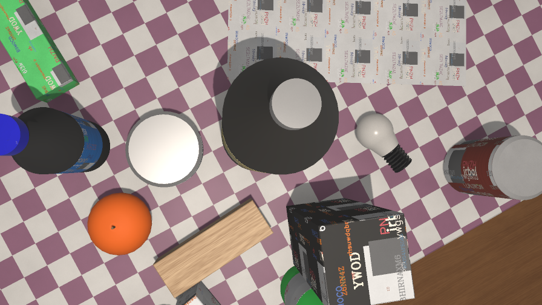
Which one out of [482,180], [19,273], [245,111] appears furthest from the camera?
[19,273]

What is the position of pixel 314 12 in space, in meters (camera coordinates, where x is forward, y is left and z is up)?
(0.627, -0.053, 0.170)

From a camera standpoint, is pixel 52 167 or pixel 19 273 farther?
pixel 19 273

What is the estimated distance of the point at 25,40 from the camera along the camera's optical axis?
0.558m

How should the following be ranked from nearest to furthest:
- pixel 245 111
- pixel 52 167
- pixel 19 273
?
pixel 245 111, pixel 52 167, pixel 19 273

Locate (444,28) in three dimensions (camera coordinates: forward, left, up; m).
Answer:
(0.643, -0.217, 0.155)

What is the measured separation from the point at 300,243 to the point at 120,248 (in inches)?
7.49

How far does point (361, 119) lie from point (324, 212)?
5.94 inches

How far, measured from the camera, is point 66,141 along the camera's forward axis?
44.8 centimetres

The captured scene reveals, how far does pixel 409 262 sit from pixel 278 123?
0.187 m

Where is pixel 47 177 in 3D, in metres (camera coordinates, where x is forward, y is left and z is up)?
(0.592, 0.257, -0.028)

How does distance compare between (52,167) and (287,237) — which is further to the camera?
(287,237)

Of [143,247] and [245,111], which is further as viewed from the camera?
[143,247]

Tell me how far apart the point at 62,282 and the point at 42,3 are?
32.3 cm

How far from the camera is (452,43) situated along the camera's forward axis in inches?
25.34

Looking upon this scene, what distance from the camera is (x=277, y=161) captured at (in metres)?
0.367

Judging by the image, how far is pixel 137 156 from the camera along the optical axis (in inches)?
22.37

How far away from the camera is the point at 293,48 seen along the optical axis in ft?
2.047

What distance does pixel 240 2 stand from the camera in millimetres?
619

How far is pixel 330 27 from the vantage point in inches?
24.76

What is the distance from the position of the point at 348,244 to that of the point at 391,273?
4.3 centimetres

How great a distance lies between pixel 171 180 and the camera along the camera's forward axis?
1.874 ft

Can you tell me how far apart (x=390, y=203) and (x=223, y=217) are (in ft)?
0.674
